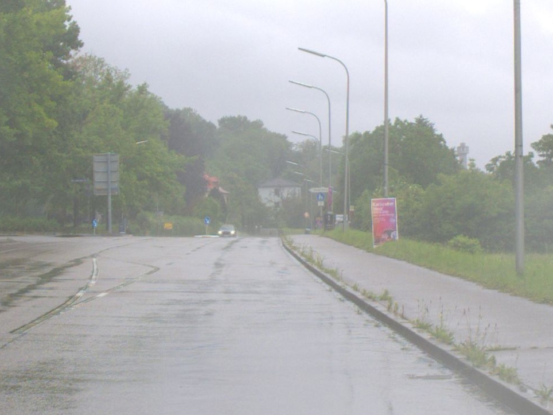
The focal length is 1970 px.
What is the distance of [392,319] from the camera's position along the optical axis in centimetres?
2736

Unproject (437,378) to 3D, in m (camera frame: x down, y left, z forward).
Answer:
(1.56, -1.48, 18.09)

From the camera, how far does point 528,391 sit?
15.4m

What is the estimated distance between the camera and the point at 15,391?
52.7 ft

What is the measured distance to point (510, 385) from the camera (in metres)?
16.1

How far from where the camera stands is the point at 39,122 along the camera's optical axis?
77.2 meters

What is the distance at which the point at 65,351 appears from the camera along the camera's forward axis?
66.9ft

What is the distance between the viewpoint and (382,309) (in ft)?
96.9

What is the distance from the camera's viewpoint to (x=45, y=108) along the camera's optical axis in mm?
77572

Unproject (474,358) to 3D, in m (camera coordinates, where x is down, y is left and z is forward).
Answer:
(1.42, -1.87, 18.60)

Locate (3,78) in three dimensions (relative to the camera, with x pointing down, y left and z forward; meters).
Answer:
(-4.82, 10.27, 73.63)

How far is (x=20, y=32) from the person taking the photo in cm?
7306
